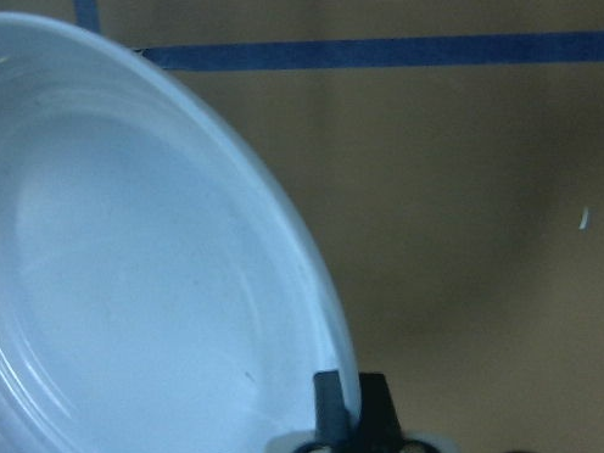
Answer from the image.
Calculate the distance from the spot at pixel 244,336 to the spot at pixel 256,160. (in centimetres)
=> 5.8 centimetres
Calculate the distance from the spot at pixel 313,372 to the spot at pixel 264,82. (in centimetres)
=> 10.8 centimetres
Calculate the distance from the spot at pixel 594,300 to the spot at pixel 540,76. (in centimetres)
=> 8.7 centimetres
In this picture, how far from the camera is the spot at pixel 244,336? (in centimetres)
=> 18.2 centimetres
